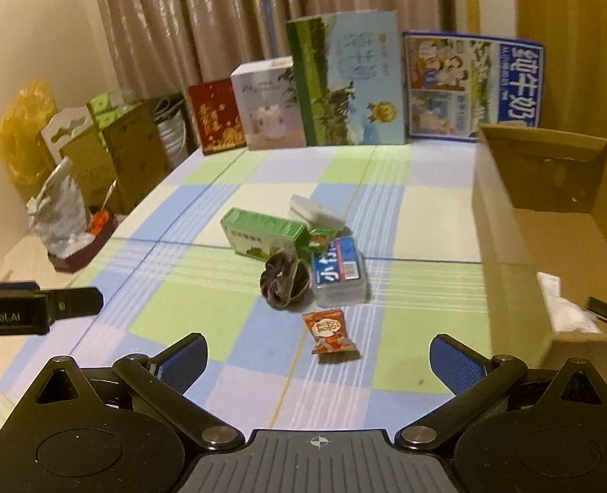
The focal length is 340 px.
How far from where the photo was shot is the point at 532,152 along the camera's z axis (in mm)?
367

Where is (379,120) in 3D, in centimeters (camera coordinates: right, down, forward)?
(14.5, -24.4, 61.8)

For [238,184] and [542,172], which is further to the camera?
[238,184]

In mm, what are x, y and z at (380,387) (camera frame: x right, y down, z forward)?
(66, 123, 276)

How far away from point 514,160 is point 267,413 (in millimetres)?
424

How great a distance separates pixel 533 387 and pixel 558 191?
453 mm

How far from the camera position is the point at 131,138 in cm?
122.3

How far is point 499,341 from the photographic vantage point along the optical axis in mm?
249

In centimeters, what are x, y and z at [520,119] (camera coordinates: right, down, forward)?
(42.2, -25.3, 53.8)

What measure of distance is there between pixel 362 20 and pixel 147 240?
20.65 inches

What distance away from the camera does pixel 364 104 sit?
1.980ft

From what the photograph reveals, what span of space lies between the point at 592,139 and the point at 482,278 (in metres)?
0.26

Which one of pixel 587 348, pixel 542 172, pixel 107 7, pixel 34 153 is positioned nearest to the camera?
pixel 587 348

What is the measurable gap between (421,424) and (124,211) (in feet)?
4.54

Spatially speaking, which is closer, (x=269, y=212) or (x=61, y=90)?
(x=269, y=212)

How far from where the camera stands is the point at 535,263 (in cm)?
34.5

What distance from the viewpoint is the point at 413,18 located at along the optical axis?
3.872 ft

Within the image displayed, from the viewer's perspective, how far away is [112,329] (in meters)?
0.38

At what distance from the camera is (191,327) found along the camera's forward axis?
1.206 feet

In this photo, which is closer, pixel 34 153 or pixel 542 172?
pixel 542 172

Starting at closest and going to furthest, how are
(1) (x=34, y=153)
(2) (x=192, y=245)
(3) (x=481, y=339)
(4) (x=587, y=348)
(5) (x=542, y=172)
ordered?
(4) (x=587, y=348) < (3) (x=481, y=339) < (5) (x=542, y=172) < (2) (x=192, y=245) < (1) (x=34, y=153)

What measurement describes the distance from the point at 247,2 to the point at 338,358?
1.58 meters

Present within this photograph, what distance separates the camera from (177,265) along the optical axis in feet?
1.51
